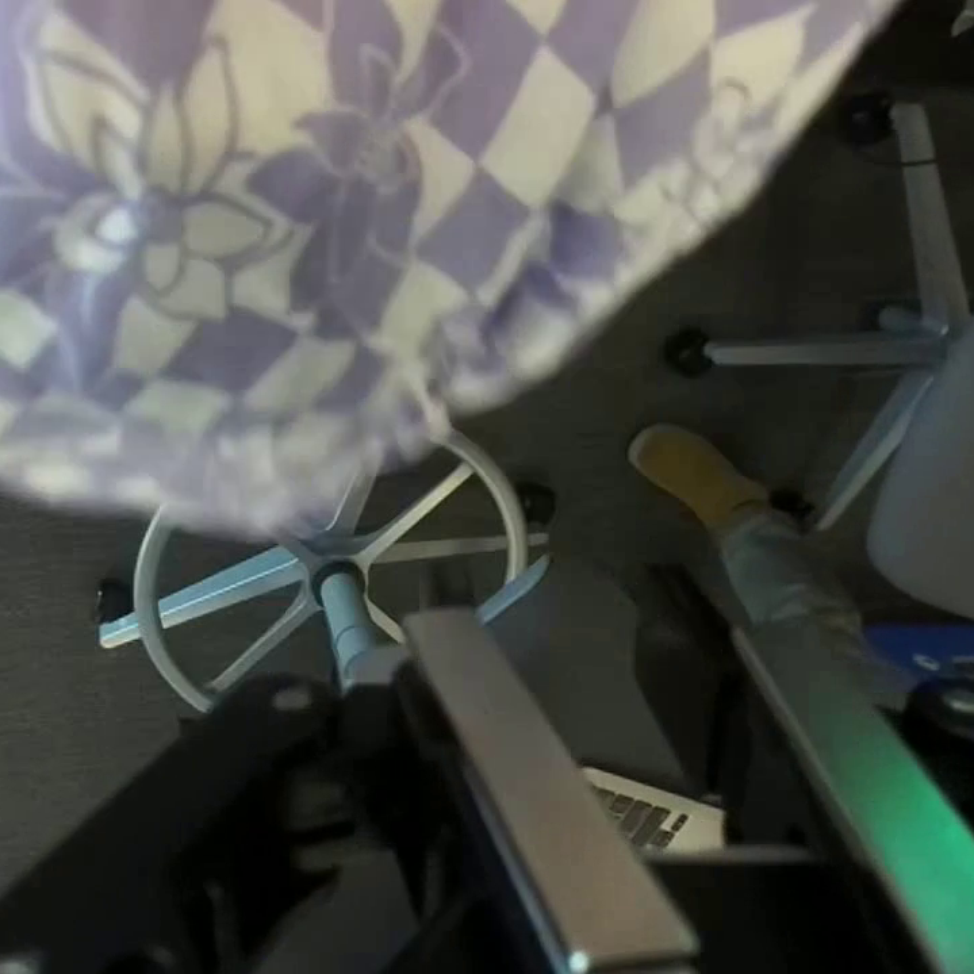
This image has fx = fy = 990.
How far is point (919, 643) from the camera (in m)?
1.679
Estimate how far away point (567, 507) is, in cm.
161.2
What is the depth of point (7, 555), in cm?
144.9
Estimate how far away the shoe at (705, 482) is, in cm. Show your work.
True span: about 20.3 cm
Edge pixels: (641, 431), (744, 514)
Apparent span = sqrt((744 - 641)^2 + (514 - 431)^2) = 132 px
Depth = focal length * true span / apparent span = 990 * 20.3 / 132 = 152.2 cm
